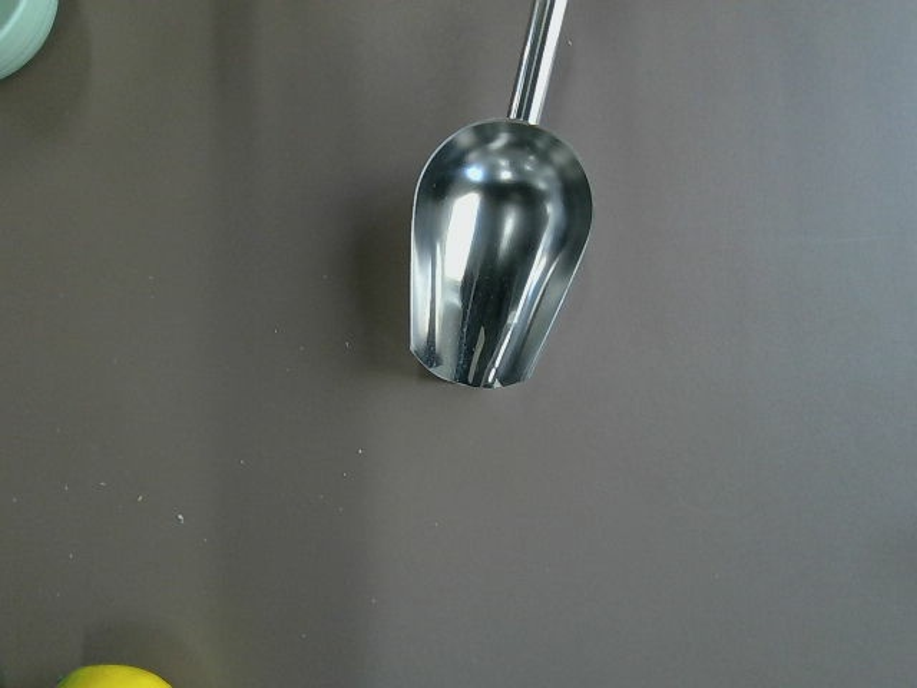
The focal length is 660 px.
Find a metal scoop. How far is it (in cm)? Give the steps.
Position in the image: (505, 197)
Endpoints: (416, 193), (589, 193)
Size in the image = 589 - 416 = 173 px
Actual size ≈ 9.3 cm
Depth = focal length * actual size / size in the image = 660 * 9.3 / 173 = 35.5 cm
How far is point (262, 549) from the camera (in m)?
0.389
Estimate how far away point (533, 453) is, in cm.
38.8
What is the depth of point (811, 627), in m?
0.380
